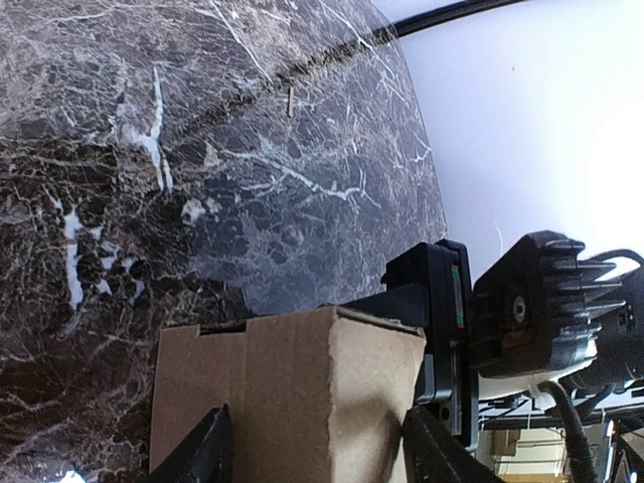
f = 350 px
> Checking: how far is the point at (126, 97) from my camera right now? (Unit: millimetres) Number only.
143
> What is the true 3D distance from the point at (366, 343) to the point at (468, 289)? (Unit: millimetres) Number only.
81
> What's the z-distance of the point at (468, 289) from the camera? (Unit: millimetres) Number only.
150
